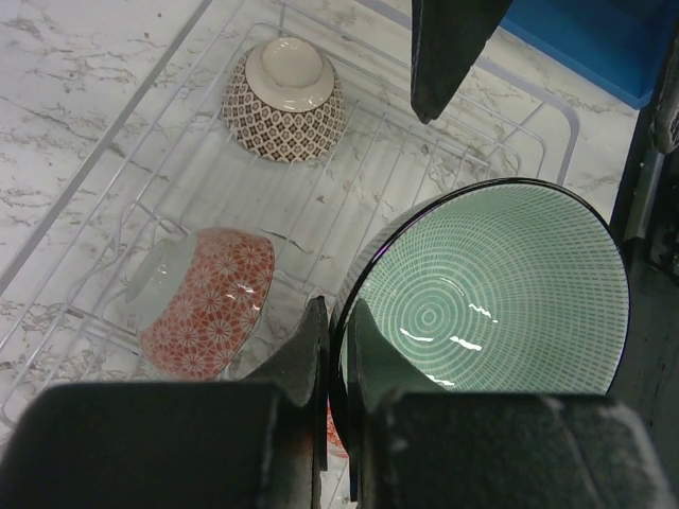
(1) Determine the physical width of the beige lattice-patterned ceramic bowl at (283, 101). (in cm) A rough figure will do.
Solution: I'd put it at 10 cm.
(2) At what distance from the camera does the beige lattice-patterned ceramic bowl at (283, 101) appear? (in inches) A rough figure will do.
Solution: Estimated at 13 in.
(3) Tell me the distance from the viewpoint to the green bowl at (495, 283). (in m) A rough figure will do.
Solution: That's 0.17 m.
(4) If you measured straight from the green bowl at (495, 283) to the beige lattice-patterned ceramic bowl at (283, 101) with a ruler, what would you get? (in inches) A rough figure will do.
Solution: My estimate is 10 in.
